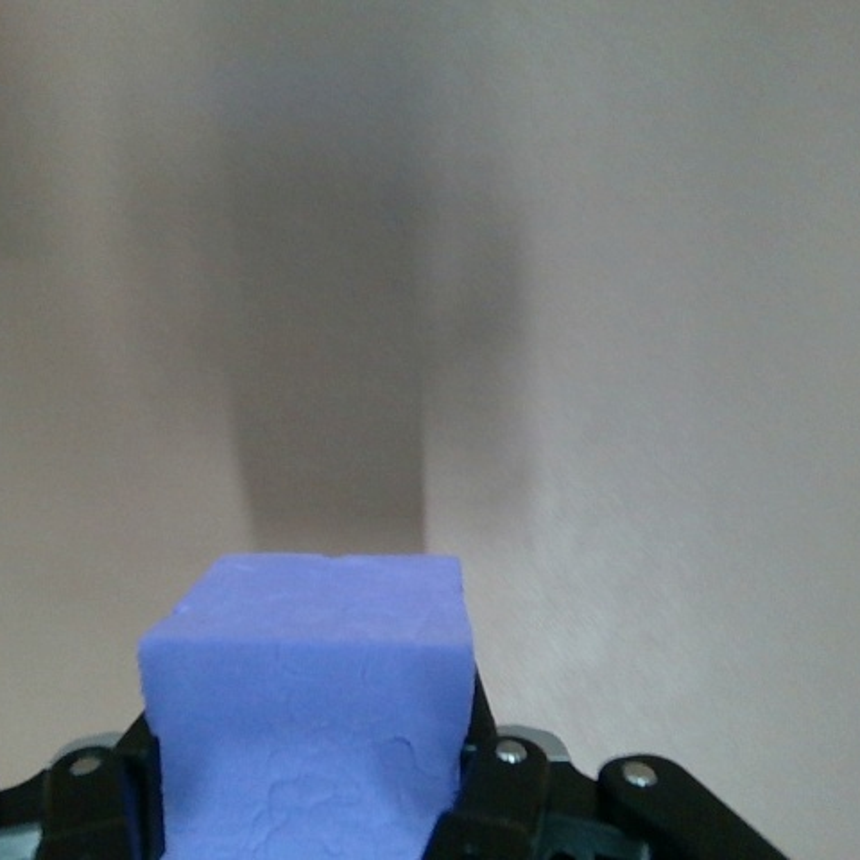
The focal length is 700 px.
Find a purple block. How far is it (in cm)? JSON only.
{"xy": [309, 679], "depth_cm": 11.9}
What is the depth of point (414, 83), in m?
0.24
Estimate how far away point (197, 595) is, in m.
0.14
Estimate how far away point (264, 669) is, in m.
0.12
